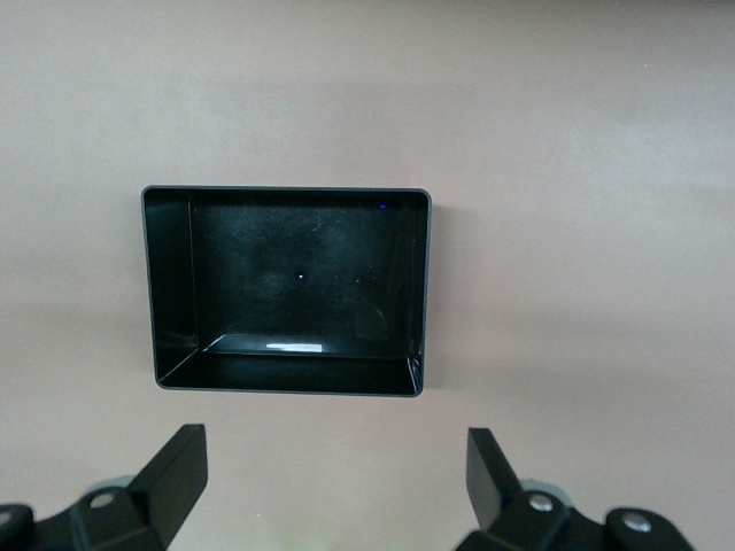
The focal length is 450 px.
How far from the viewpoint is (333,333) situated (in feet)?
2.012

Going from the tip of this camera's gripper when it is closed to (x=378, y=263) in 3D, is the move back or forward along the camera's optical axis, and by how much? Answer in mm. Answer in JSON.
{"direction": "forward", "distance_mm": 429}

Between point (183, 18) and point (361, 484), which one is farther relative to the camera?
point (361, 484)

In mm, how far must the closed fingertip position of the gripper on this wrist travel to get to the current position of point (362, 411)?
484

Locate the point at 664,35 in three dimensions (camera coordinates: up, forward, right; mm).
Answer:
(294, 534, 357)

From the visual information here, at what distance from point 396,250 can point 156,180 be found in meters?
0.333

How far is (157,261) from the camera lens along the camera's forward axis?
529 millimetres

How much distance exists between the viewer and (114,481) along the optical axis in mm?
663

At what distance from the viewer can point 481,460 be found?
126mm

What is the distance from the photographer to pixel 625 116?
55.2cm

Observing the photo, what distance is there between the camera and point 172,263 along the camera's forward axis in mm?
561

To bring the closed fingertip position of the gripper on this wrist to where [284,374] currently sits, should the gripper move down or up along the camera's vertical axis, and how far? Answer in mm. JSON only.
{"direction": "down", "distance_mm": 64}

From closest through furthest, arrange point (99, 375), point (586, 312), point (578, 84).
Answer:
point (578, 84)
point (586, 312)
point (99, 375)

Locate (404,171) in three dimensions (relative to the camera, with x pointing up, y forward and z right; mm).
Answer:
(136, 573, 44)

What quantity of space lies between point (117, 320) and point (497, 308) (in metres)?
0.529

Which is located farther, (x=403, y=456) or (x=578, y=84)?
(x=403, y=456)

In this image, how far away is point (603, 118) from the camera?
0.553m

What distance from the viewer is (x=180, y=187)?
0.513 m

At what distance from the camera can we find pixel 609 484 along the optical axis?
0.633 meters

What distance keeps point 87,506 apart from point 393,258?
0.503m

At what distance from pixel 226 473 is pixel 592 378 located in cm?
54.0

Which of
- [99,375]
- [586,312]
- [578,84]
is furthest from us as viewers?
[99,375]

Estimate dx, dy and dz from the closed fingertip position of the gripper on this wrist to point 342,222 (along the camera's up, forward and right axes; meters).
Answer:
(0.132, 0.422, -0.025)

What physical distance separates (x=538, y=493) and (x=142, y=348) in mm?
637

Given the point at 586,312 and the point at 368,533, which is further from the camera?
the point at 368,533

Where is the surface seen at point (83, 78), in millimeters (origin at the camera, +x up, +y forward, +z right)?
(256, 567, -370)

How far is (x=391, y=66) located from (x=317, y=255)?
25.7cm
